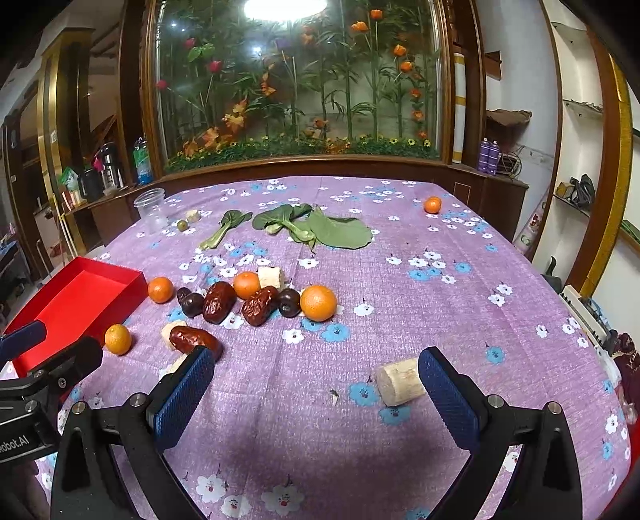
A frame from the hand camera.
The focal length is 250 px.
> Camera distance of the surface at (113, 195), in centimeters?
~113.8 cm.
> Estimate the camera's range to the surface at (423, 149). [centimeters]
~122.3 cm.
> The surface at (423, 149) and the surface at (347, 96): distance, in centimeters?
~54.4 cm.
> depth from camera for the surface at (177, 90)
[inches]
~39.0 in.
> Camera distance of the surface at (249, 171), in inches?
~49.6 in.
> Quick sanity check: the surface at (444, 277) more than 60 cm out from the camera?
No.
